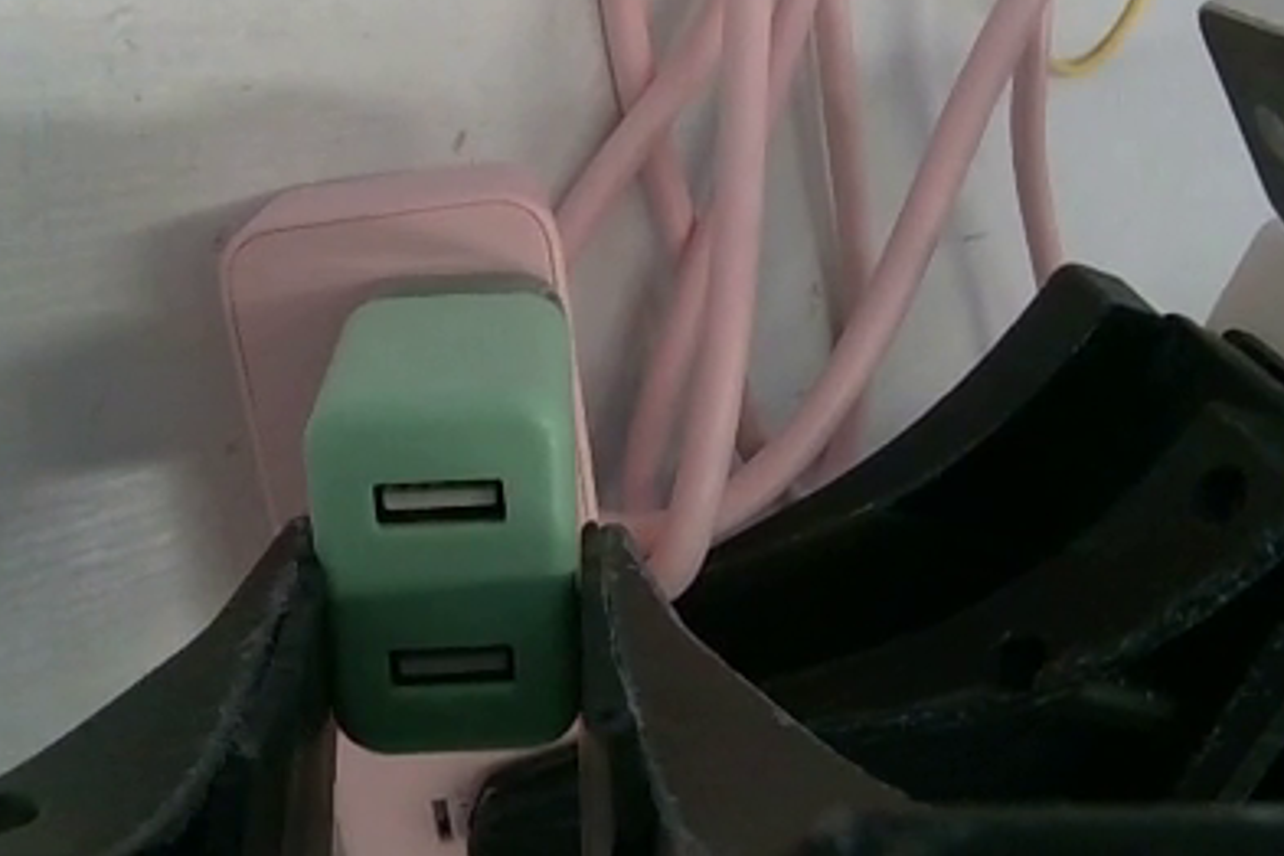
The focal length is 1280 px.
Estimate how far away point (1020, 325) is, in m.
0.207
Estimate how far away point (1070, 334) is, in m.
0.197
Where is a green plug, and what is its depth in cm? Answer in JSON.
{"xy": [439, 436], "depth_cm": 12.3}
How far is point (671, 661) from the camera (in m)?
0.099
